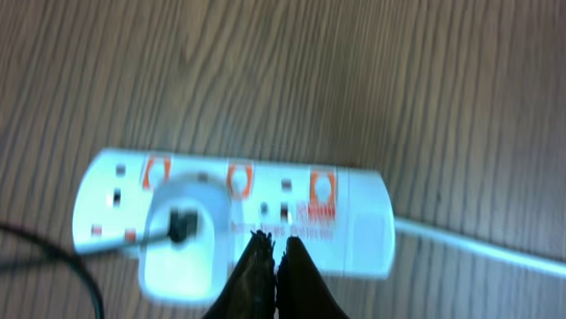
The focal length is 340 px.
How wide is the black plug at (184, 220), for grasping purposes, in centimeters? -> 1.6cm
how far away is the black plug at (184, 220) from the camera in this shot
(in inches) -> 7.4in
